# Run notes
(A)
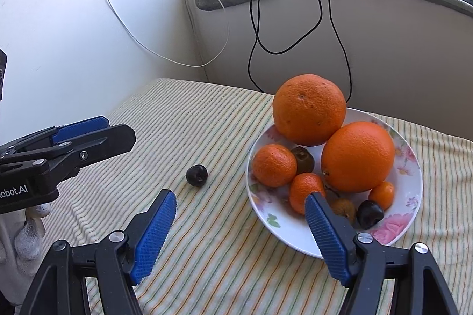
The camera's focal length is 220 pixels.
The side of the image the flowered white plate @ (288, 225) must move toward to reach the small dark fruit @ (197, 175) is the left.
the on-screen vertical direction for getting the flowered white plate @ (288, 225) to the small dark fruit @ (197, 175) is up
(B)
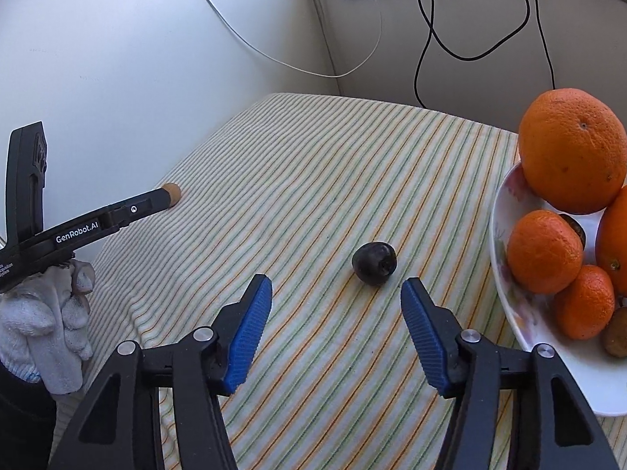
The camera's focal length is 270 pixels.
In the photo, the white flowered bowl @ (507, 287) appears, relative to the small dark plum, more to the right.
